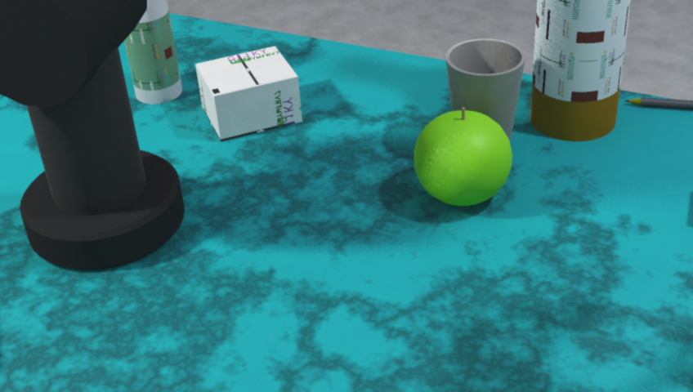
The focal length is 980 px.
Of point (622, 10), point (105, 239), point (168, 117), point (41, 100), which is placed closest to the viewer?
point (41, 100)

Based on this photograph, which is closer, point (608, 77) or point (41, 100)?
point (41, 100)

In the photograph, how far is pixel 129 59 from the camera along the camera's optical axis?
3.071 ft

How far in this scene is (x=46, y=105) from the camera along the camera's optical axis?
674 mm

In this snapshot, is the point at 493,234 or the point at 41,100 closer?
the point at 41,100

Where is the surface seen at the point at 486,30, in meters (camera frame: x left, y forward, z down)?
(-0.340, 2.390, -0.402)

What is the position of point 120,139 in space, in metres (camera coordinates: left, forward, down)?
(0.168, 0.730, -0.042)

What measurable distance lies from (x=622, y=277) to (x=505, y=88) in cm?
18.2

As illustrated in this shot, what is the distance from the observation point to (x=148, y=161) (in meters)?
0.81

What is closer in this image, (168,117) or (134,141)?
(134,141)

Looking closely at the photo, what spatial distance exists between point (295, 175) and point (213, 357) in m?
0.22

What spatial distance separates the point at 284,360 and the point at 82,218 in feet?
0.67

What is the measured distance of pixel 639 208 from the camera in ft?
2.55

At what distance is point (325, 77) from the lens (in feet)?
3.21

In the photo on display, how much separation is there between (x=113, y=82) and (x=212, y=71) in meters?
0.20

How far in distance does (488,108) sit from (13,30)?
371 mm

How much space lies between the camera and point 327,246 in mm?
759

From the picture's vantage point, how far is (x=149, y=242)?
0.75 m

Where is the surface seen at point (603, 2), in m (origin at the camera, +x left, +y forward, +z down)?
(-0.204, 0.783, -0.154)

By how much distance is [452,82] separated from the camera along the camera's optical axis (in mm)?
808

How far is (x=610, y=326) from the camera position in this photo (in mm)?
671

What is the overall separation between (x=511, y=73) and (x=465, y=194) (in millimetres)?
109

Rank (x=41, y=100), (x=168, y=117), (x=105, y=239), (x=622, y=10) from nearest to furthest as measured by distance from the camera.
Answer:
(x=41, y=100), (x=105, y=239), (x=622, y=10), (x=168, y=117)
